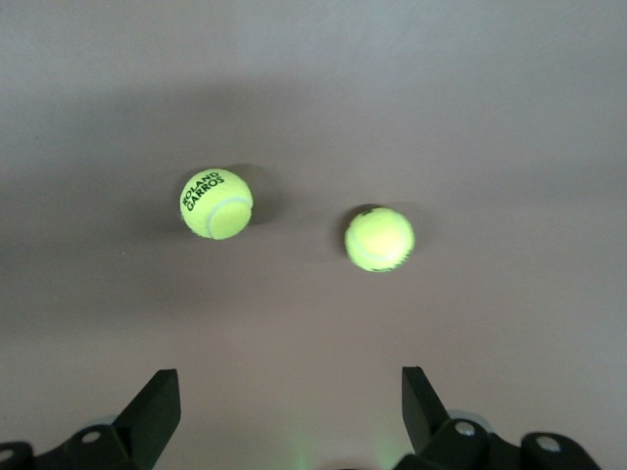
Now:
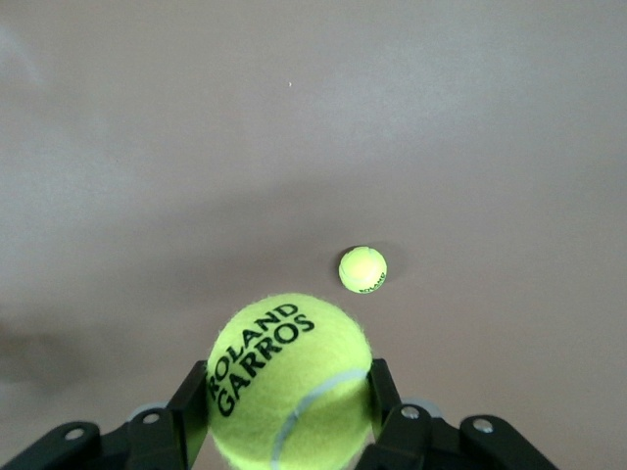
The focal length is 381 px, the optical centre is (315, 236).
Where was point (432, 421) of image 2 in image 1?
on the gripper
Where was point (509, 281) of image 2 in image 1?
[549, 272]
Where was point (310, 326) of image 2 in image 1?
moved
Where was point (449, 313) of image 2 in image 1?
[467, 302]
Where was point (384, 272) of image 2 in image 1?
[411, 249]
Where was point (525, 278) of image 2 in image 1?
[568, 271]
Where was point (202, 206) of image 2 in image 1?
[150, 114]
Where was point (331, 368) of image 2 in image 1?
moved
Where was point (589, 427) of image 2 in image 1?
[576, 427]
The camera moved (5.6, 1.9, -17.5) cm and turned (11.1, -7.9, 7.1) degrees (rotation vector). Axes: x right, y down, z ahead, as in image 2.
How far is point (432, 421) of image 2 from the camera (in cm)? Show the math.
Match in image 1: it moves with the camera, so can't triangulate
Depth ≈ 11.1 cm
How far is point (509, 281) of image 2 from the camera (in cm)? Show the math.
Match in image 1: (549, 272)
Lens distortion: small
Corrected for the turn = (549, 272) rotated by (-11.1, 7.9, -7.1) degrees = (646, 319)
Parallax in x = 646 - 509 = 137 px
Pixels from centre = 646 - 315 = 331 px
Depth = (focal length * move right - pixels from centre * move ahead) / parallax = (381 * 5.6 - 331 * (-17.5)) / 137 = (2133.6 - (-5792.5)) / 137 = 7926.1 / 137 = 57.9 cm
